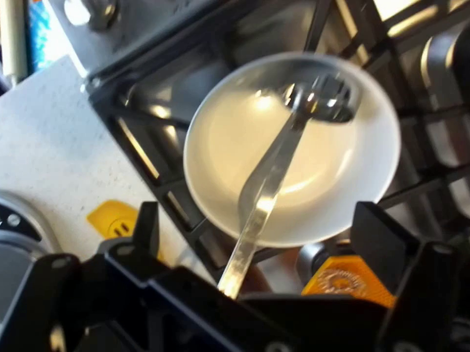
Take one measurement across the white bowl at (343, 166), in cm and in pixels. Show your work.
Physical size ≈ 18.2 cm
Edge pixels: (184, 150), (399, 150)
Size in the image = 399 − 184 = 215 px
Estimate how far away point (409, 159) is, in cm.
39.7
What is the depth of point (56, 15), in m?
0.369
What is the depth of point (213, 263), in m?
0.469
